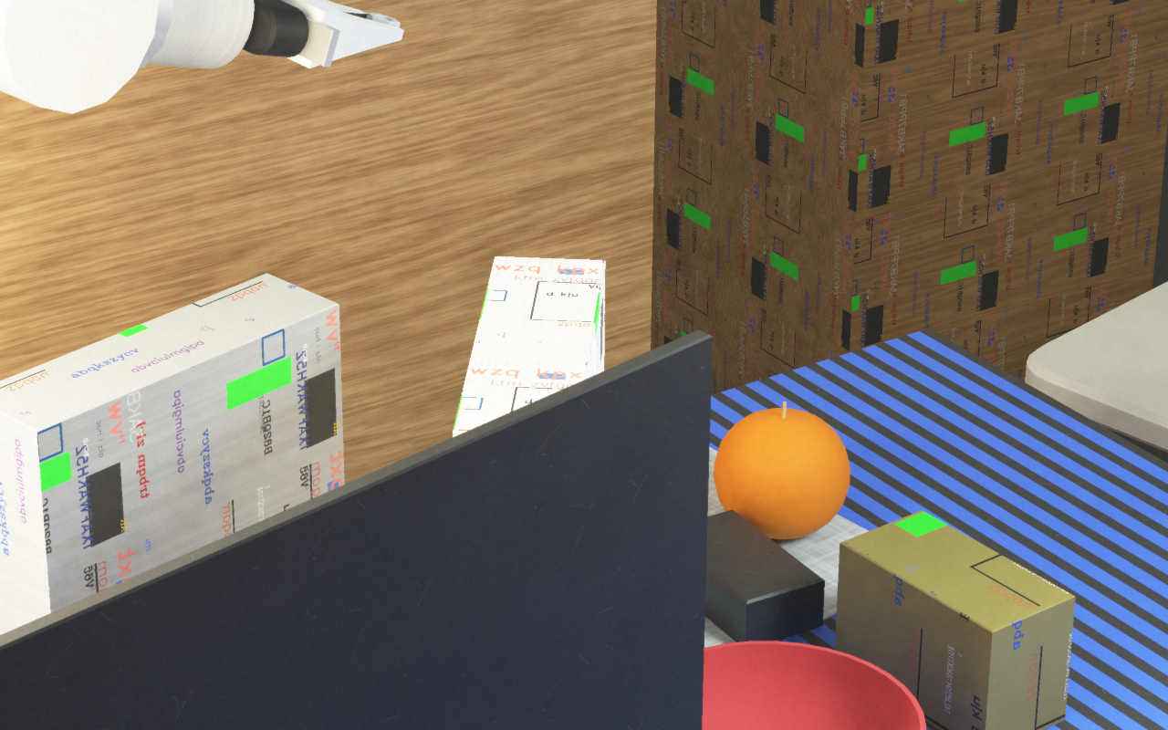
> Which is closer to where the photo was taken from, the block at (x=757, y=584) or pixel (x=80, y=589)? Answer in JSON.
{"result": "pixel (x=80, y=589)"}
> hey which is further back, pixel (x=817, y=714) or pixel (x=1047, y=118)
Answer in JSON.
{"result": "pixel (x=1047, y=118)"}
> Which lies at the greater depth: pixel (x=989, y=386) or pixel (x=630, y=571)? Answer in JSON.
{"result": "pixel (x=989, y=386)"}
